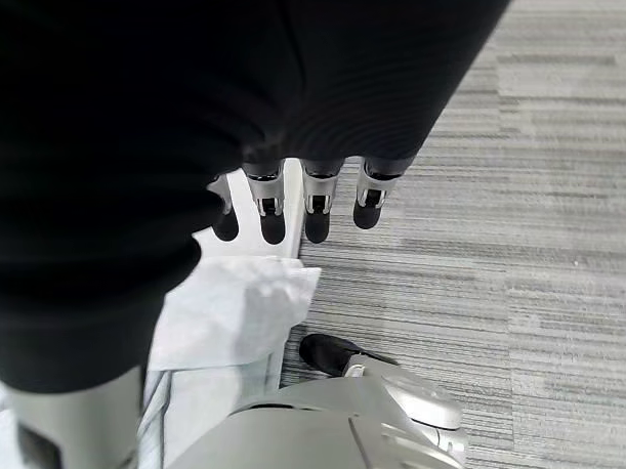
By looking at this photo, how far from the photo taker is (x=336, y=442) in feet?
0.36

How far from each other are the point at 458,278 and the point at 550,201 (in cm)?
23.3

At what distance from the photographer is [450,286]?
2.126 feet

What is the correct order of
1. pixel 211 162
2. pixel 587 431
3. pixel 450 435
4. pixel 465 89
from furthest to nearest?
pixel 465 89, pixel 587 431, pixel 450 435, pixel 211 162

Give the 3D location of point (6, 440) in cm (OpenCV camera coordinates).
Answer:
(-24.2, 16.3, 23.6)

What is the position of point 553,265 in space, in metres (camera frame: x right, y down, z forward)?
(0.454, 0.060, 0.630)

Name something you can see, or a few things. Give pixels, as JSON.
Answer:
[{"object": "floor", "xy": [519, 243]}]

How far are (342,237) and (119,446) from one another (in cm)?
64.1

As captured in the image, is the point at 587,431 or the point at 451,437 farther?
the point at 587,431

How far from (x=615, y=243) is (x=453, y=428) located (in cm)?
61.2

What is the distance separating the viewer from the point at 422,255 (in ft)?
2.19

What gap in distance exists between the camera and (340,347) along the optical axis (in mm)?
502

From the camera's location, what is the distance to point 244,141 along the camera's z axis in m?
0.07

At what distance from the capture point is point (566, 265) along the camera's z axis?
2.057 ft

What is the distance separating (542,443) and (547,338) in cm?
18.4

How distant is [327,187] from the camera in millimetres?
140

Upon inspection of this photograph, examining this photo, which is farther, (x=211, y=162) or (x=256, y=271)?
(x=256, y=271)

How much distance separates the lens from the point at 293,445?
4.17 inches
